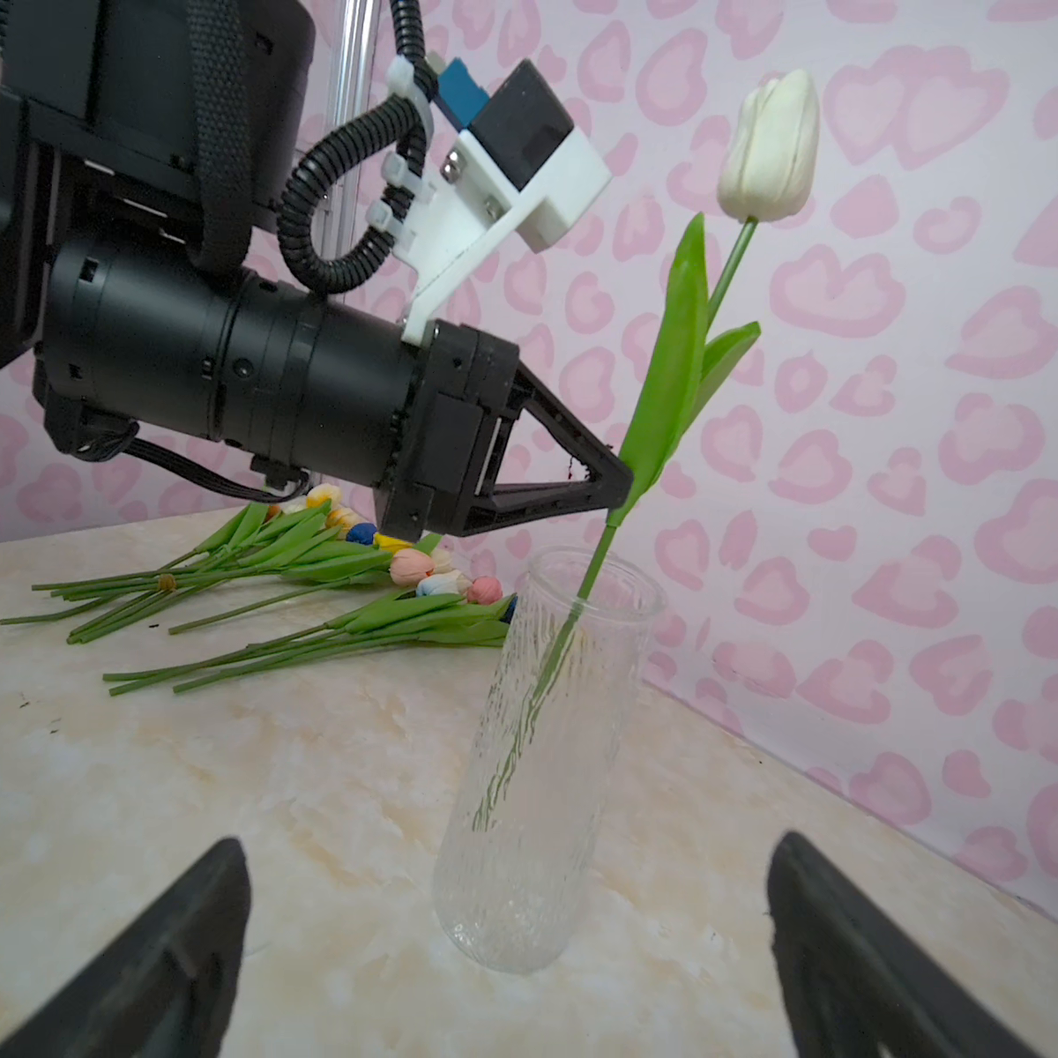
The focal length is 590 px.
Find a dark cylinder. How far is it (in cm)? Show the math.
Pixel: (249, 365)
Edges: (200, 436), (250, 272)
Span in the image = √((250 − 200)² + (436 − 272)²) = 171 px
Actual span ≈ 5.2 cm
Distance = focal length × actual span / span in the image = 590 × 5.2 / 171 = 17.9 cm
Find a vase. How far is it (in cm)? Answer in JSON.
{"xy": [531, 799], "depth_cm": 28.1}
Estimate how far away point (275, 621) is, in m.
0.54
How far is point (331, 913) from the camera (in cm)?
31.6
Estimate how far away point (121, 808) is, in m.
0.34
